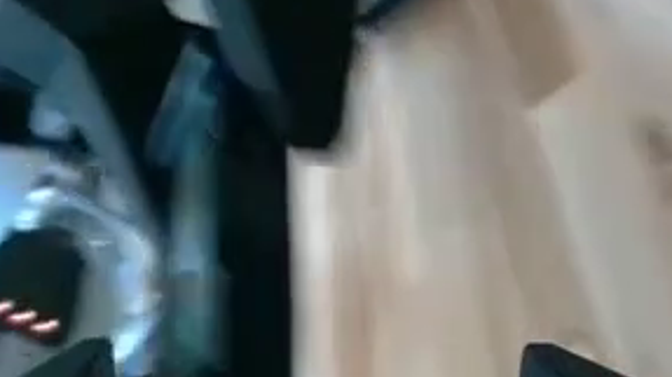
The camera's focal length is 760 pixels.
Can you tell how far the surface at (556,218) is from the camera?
38.2 centimeters
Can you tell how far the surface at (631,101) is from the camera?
38.3 centimeters
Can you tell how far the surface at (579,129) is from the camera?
40.0 centimeters
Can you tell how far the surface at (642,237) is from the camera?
33.7 centimeters
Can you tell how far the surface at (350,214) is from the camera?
53.3 centimeters
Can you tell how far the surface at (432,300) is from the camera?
42.1 centimeters
